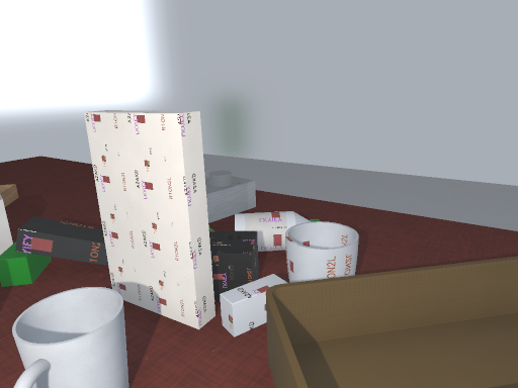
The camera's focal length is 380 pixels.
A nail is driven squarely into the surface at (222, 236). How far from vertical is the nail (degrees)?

1 degree.

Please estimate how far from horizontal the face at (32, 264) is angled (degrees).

89 degrees.

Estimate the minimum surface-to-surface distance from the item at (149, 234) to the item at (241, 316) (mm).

16 millimeters.

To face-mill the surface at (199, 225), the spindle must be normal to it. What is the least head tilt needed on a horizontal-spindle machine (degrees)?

0 degrees.

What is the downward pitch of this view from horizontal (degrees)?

16 degrees.

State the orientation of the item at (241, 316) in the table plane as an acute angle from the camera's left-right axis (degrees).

35 degrees.

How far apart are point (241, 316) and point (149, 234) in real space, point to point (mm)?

127 millimeters.

